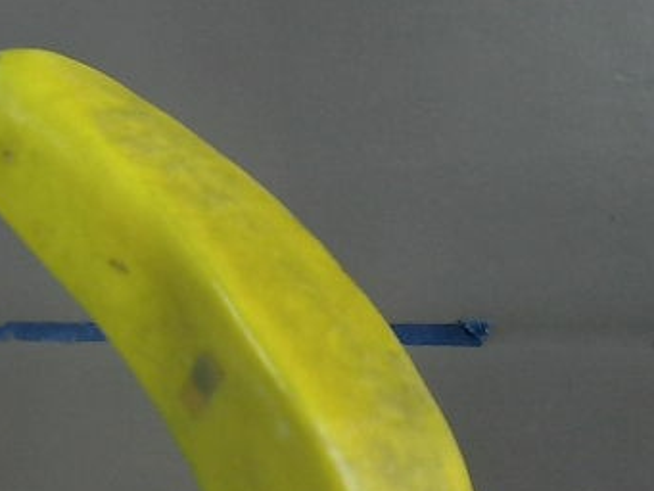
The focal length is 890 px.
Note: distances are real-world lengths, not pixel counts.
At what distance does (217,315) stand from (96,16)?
15.98 inches

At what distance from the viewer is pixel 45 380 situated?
45.0cm

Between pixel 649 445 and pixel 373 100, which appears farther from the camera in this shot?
pixel 373 100

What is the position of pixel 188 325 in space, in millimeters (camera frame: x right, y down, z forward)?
(-20, 11, 127)

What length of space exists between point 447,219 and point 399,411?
29.5 cm

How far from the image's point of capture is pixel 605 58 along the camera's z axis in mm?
412

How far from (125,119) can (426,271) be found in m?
0.28

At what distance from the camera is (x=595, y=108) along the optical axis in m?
0.41

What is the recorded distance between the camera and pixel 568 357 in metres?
0.39

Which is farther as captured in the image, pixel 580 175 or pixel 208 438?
pixel 580 175

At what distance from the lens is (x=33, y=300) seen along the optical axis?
0.46 meters

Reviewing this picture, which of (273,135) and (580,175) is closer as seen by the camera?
(580,175)

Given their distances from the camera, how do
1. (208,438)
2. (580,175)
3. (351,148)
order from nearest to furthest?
(208,438)
(580,175)
(351,148)

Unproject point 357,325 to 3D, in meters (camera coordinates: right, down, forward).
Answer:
(0.004, 0.012, 0.132)

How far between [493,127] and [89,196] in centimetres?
30.8

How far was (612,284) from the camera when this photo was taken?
0.39 metres

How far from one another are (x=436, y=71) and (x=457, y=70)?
0.01m

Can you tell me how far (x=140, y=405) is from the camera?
435 mm

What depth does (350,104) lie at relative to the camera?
0.44 m

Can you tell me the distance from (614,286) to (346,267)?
0.12m

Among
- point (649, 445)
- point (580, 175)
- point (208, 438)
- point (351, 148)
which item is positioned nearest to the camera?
point (208, 438)

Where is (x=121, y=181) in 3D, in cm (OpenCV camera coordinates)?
(-3.2, -1.0, 13.5)

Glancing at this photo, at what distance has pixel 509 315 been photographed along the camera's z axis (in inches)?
15.72
